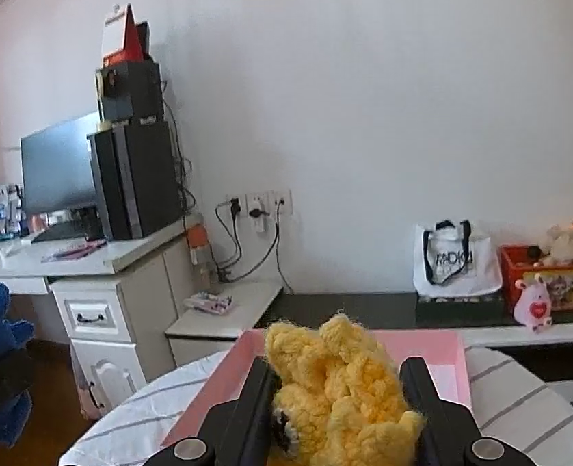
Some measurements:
Q1. Between point (13,222) and point (176,225), how far is it? Use feet.
A1. 3.9 ft

Q2. Measure point (217,219) to point (274,262), straight line. Use feet.
A2. 0.9 ft

Q3. I'd like the distance from the camera to point (176,225). Use feet.
A3. 4.9 ft

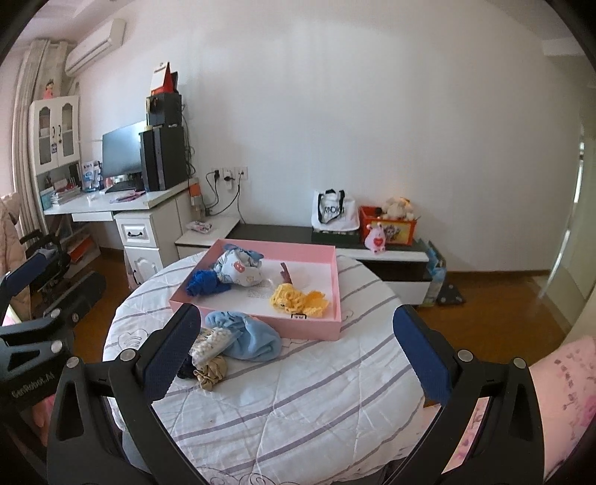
Q4. Between point (380,64) and point (234,337), how far is it? Use feet.
A4. 5.2 ft

Q5. Measure point (159,326) to point (184,63), straight line. Use feet.
A5. 5.6 ft

Q6. I'd like the distance from the camera to point (159,326). Use feet.
A6. 1.1 ft

